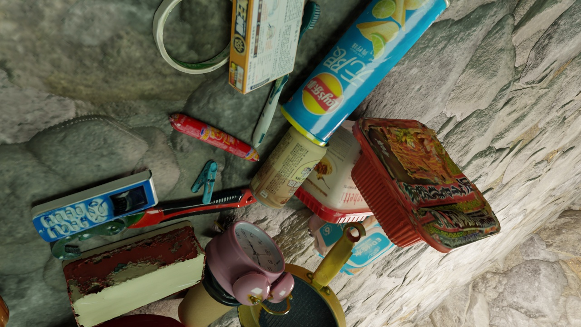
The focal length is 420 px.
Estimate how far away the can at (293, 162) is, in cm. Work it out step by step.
Edges: (308, 139), (261, 203)
Real size ≈ 10.7 cm
Apparent size = √((308 − 261)² + (203 − 139)²) = 79 px
Distance from the camera = focal length × real size ÷ apparent size = 420 × 10.7 ÷ 79 = 56.9 cm
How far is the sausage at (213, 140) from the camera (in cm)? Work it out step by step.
Edges: (168, 117), (258, 155)
Real size ≈ 11.5 cm
Apparent size = √((258 − 168)² + (155 − 117)²) = 98 px
Distance from the camera = focal length × real size ÷ apparent size = 420 × 11.5 ÷ 98 = 49.3 cm
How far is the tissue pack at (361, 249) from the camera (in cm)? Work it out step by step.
Edges: (313, 245), (394, 245)
Real size ≈ 13.2 cm
Apparent size = 394 − 313 = 81 px
Distance from the camera = focal length × real size ÷ apparent size = 420 × 13.2 ÷ 81 = 68.4 cm
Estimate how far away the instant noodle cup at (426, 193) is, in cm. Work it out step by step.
Edges: (363, 117), (449, 251)
Real size ≈ 19.6 cm
Apparent size = √((449 − 363)² + (251 − 117)²) = 159 px
Distance from the camera = focal length × real size ÷ apparent size = 420 × 19.6 ÷ 159 = 51.8 cm
